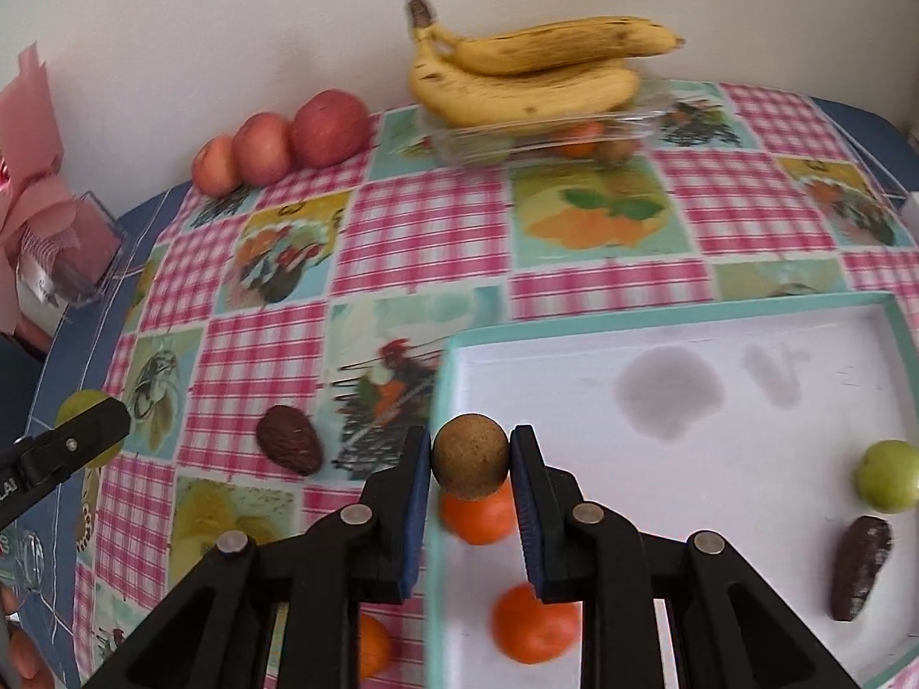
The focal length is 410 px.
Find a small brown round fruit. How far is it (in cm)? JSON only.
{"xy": [468, 459], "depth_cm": 10.7}
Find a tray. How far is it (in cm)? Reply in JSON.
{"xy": [762, 459], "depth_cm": 15.7}
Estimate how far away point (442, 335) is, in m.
0.23
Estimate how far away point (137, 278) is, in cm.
36.2
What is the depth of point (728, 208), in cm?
22.7
